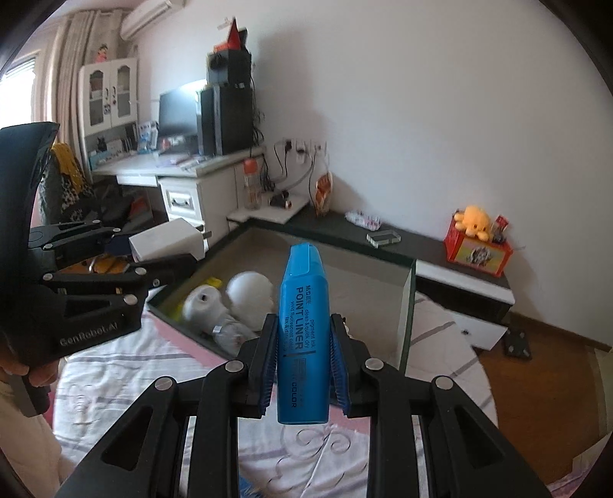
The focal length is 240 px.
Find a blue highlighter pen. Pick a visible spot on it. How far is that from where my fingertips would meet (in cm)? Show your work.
Where the fingertips would meet: pixel (303, 327), depth ≈ 12.9 cm
Blue highlighter pen: pixel (303, 343), depth ≈ 9.3 cm
Forward = object depth - fingertip depth = 9.3 - 12.9 = -3.6 cm
Right of the fingertips ≈ 0.0 cm
Down from the fingertips ≈ -0.3 cm
Distance = √(forward² + right² + down²) = √((-3.6)² + 0.0² + (-0.3)²) = 3.6 cm
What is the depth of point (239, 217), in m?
1.129
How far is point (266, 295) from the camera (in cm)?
25.0
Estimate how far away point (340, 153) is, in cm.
110.2
